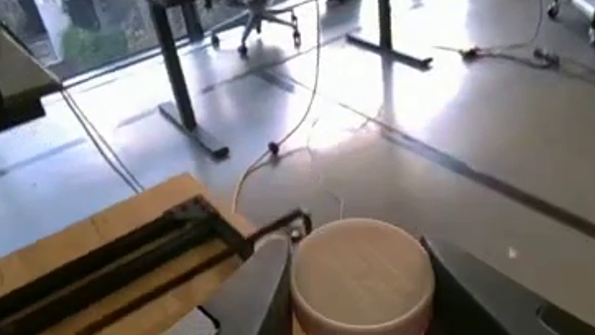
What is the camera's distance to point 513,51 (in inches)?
118.69

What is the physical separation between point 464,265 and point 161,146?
271.7 cm

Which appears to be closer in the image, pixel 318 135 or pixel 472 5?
pixel 318 135

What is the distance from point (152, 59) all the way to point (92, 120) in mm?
811

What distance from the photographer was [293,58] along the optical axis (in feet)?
11.164

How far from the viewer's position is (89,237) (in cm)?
75.5

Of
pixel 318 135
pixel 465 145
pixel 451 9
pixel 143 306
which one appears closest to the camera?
pixel 143 306

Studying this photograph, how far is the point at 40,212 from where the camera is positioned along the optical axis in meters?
2.379

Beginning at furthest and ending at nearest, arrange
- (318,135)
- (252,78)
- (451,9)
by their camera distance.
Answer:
(451,9) > (252,78) > (318,135)

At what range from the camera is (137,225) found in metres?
0.756

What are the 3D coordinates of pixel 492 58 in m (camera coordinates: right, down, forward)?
(1.112, -0.623, 3.006)

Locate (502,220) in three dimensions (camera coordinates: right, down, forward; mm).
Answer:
(744, 194, 1913)

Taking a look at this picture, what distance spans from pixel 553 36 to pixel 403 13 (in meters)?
1.017

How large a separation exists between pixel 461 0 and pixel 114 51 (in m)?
2.450

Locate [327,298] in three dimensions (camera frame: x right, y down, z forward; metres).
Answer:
(0.005, 0.022, 0.089)

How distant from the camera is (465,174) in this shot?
2.164 metres

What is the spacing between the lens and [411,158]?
7.609ft

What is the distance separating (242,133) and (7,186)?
3.807 feet

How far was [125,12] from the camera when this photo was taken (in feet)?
11.773

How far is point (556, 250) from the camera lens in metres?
1.756

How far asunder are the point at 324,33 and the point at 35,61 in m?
2.815

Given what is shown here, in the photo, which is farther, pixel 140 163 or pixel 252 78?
pixel 252 78

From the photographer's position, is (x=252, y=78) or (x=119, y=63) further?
(x=119, y=63)
